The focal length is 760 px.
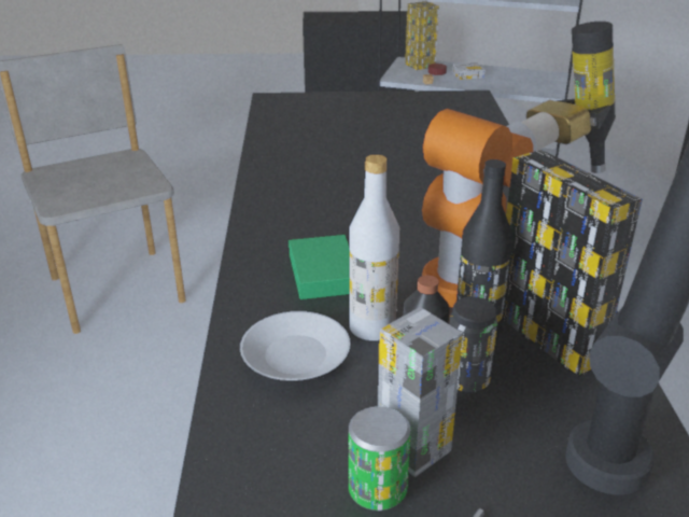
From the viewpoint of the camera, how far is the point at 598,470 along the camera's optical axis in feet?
3.10

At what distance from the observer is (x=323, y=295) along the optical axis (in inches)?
52.12

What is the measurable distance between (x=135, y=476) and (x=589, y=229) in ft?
5.11

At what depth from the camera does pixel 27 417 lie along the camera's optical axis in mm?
2318

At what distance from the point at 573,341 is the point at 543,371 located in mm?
66

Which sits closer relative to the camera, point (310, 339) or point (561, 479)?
point (561, 479)

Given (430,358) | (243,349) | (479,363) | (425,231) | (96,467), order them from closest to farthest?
(430,358)
(479,363)
(243,349)
(425,231)
(96,467)

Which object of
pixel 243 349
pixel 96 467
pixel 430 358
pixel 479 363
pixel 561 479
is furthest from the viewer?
pixel 96 467

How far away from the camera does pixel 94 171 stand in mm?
2704

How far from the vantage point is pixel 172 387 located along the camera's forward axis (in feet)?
7.96

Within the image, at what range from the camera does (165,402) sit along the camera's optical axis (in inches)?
93.27

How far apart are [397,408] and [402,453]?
0.07 meters

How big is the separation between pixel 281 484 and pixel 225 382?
0.712ft

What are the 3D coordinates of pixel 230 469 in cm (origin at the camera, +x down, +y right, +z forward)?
(27.5, -14.8, 99.6)

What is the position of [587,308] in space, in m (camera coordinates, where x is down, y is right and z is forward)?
(0.072, 0.349, 1.084)

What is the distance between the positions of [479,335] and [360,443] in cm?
26.2

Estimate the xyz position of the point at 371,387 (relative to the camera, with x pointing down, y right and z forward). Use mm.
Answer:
(191, 41, 1128)

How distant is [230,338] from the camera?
4.030 ft

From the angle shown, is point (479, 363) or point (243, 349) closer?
point (479, 363)

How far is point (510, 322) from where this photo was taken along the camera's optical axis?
4.096ft

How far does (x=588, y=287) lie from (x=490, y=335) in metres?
0.16

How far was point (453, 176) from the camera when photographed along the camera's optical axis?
3.918ft

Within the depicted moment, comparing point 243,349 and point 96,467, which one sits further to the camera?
point 96,467
